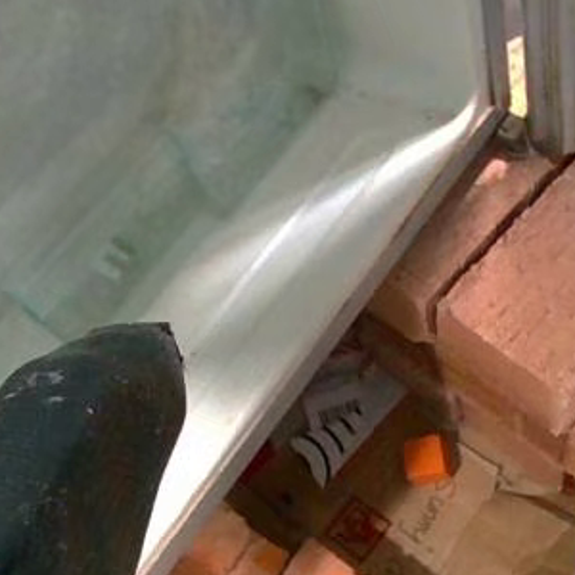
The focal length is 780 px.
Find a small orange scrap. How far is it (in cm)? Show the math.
Pixel: (426, 460)
Edge pixels: (420, 438), (434, 484)
Size in pixels = √((434 - 420)² + (484 - 438)²) = 48 px
Real size ≈ 3.6 cm
Depth = focal length · real size / size in pixels = 780 · 3.6 / 48 = 58.5 cm
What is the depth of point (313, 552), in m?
0.528
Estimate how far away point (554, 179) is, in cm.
48.4
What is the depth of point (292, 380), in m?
0.407
